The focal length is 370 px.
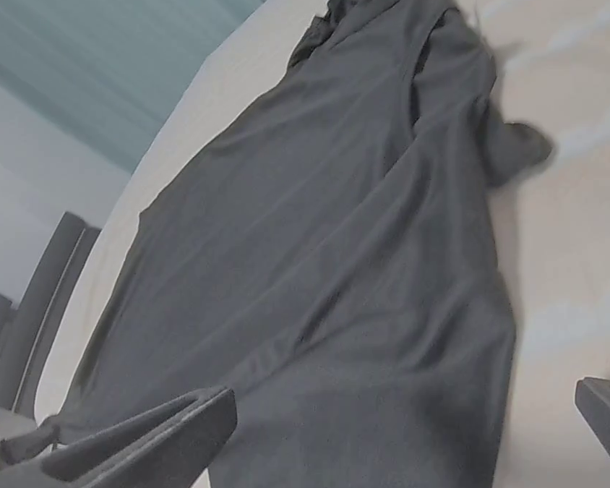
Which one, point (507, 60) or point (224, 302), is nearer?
point (507, 60)

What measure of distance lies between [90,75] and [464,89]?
8.308 ft

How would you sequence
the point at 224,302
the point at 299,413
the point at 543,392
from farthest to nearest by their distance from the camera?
the point at 224,302 → the point at 299,413 → the point at 543,392

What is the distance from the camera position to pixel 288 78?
0.420 meters

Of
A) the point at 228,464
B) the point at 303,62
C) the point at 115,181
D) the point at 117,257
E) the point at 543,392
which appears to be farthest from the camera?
the point at 115,181

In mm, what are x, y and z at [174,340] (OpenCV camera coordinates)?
(-115, 84, 328)

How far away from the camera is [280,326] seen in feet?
0.700

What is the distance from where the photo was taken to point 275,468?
16.6 cm

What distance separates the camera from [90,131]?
7.854 ft

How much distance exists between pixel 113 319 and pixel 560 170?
0.560m

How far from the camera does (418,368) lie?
13.7 cm

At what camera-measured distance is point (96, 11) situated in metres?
1.701

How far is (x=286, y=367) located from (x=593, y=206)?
16.2 centimetres

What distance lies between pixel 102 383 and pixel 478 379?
0.474 m

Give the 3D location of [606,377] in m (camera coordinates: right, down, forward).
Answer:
(0.087, 0.043, 0.086)

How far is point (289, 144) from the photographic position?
13.02 inches

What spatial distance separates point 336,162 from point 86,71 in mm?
2463

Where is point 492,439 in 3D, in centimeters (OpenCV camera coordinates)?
(5.6, 6.3, 10.2)

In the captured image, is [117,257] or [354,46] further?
[117,257]

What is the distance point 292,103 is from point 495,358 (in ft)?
1.089

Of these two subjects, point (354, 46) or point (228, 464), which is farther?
point (354, 46)

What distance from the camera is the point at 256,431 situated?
190 millimetres

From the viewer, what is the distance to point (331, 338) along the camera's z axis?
179 mm
